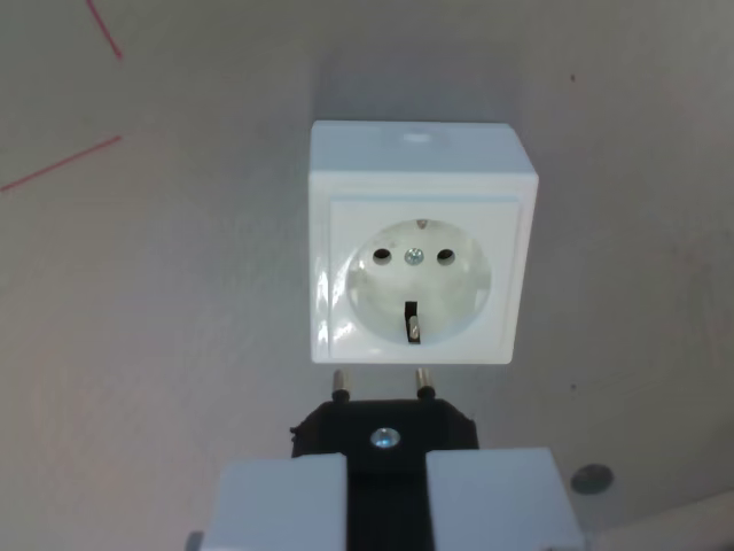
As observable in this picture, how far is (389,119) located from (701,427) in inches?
7.20

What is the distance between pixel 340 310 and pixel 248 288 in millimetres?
64

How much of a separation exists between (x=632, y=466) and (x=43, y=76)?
10.47 inches

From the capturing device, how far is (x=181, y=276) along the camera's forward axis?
9.66 inches

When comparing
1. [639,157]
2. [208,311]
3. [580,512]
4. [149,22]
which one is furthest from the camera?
[580,512]

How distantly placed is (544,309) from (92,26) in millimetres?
177

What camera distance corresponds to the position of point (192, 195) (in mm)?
232

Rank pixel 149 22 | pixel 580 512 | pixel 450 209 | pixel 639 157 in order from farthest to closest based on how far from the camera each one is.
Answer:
1. pixel 580 512
2. pixel 639 157
3. pixel 149 22
4. pixel 450 209

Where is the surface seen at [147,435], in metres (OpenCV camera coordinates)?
(-0.089, 0.061, 0.279)

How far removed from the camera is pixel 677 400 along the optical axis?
0.917ft

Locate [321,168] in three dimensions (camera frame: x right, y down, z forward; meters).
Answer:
(-0.013, -0.030, 0.183)

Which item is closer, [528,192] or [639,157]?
[528,192]

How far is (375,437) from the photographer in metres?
0.114

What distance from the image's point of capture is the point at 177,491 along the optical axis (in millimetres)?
294

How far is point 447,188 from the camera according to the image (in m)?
0.181

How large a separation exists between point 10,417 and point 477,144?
20.7 centimetres

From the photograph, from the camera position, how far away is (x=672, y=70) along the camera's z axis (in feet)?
0.716

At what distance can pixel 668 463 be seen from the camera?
295mm

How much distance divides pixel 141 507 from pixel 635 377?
211 mm

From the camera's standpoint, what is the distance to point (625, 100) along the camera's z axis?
222 millimetres

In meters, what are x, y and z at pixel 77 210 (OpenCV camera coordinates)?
(-0.098, -0.024, 0.233)

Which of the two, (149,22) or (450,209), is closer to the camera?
(450,209)
